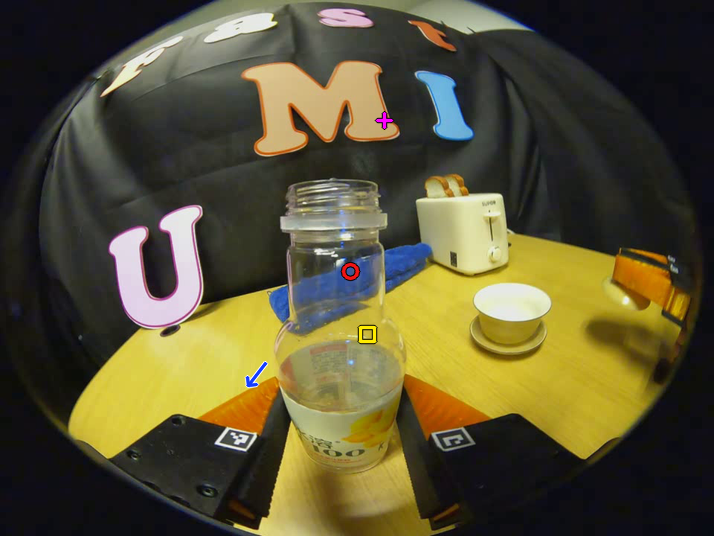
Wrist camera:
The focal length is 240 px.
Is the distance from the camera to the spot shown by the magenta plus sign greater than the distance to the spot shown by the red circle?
yep
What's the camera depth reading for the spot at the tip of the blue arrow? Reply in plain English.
Close to 218 mm.
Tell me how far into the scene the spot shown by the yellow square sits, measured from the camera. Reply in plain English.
Around 85 mm.
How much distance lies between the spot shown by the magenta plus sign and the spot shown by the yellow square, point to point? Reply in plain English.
I get 623 mm.
